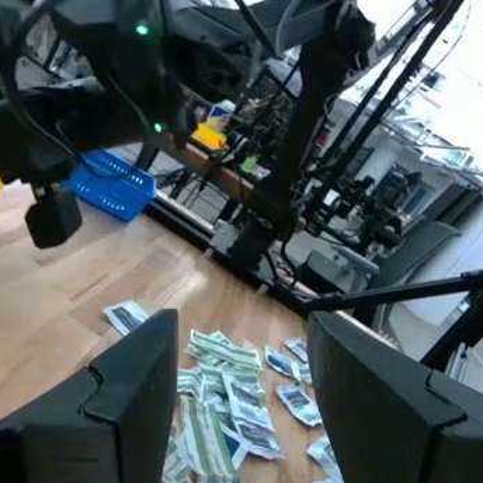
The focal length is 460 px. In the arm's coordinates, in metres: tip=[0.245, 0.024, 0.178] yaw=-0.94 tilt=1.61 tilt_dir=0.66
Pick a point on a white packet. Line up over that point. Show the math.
White packet: pixel (301, 405)
Where the gripper would land: below the image
Gap right in the image ≈ 0.214 m
Gap up in the image ≈ 0.329 m
Image right, in the arm's axes = (cos(yaw), sin(yaw)) = (cos(-0.94), sin(-0.94)) = (0.590, -0.808)
Image up, in the arm's axes = (-sin(yaw), cos(yaw)) = (0.808, 0.590)
Move = gap right * image right + gap up * image up = 0.214 * (0.590, -0.808) + 0.329 * (0.808, 0.590) = (0.392, 0.021) m
New position = tip + move = (0.245, 0.024) + (0.392, 0.021) = (0.637, 0.045) m
Distance to move = sqrt(0.392^2 + 0.021^2) = 0.393 m
Lined up already (within 0.02 m)? 0.393 >= 0.02, so no
